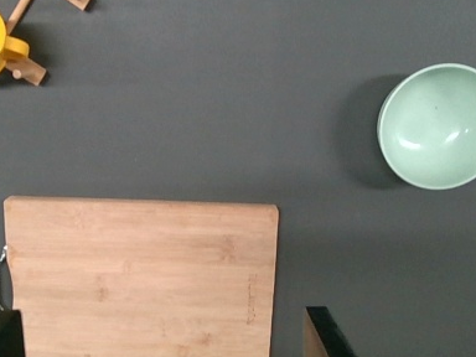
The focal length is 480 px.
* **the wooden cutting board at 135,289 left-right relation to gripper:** left
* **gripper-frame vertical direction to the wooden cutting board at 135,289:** down
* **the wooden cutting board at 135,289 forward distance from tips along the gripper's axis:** 42cm
